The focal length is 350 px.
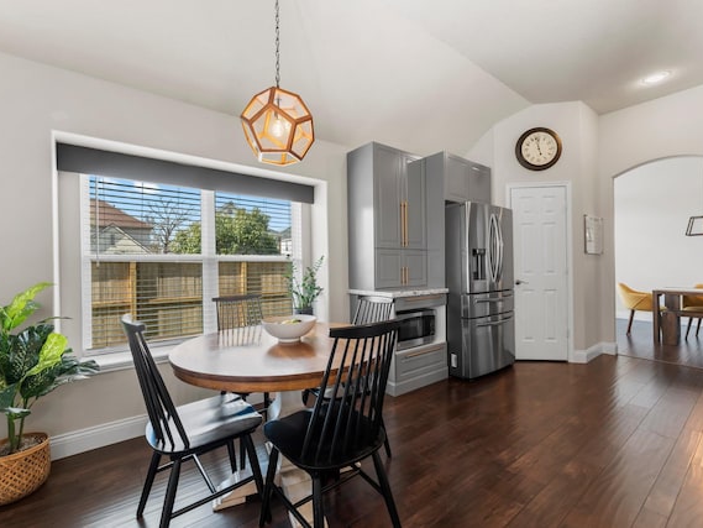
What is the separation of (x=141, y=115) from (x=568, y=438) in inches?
147

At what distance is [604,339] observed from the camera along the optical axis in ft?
15.2

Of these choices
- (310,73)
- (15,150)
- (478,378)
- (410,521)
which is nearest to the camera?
(410,521)

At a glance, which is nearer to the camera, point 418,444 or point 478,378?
point 418,444

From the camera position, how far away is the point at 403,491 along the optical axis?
185 cm

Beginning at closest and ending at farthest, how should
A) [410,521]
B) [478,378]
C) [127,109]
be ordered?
[410,521], [127,109], [478,378]

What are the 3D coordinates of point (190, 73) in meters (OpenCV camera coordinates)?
(-1.16, -1.37, 2.46)

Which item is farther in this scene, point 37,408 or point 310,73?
point 310,73

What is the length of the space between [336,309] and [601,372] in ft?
9.64

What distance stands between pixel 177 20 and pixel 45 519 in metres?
2.86

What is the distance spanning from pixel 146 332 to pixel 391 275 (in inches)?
87.4

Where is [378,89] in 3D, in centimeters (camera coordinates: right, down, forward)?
(25, -162, 322)

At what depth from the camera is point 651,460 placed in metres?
2.13

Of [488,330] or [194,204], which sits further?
[488,330]

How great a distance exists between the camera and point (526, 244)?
14.4 ft

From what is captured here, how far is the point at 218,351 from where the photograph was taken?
5.79 feet

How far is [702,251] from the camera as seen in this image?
6.23 m

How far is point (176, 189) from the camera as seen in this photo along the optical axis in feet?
9.35

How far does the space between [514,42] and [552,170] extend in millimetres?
1812

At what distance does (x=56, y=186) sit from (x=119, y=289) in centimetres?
82

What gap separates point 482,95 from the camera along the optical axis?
390 cm

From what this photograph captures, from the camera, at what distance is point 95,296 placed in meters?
2.49

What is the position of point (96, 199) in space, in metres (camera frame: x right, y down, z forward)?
(-1.88, -0.47, 2.49)
